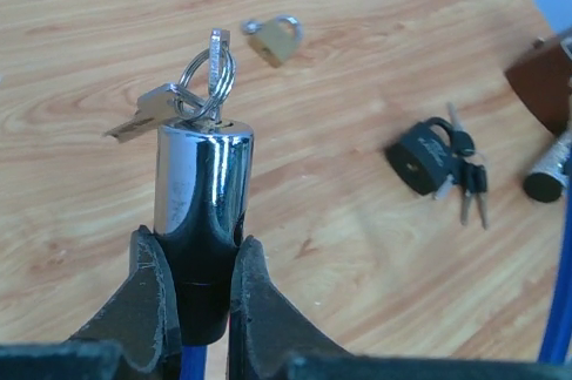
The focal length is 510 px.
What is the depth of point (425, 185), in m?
0.46
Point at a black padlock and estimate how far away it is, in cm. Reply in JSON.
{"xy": [419, 156], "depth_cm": 45.3}
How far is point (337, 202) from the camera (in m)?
0.44
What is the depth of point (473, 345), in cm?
43.9
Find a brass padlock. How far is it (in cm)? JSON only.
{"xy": [274, 42], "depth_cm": 46.0}
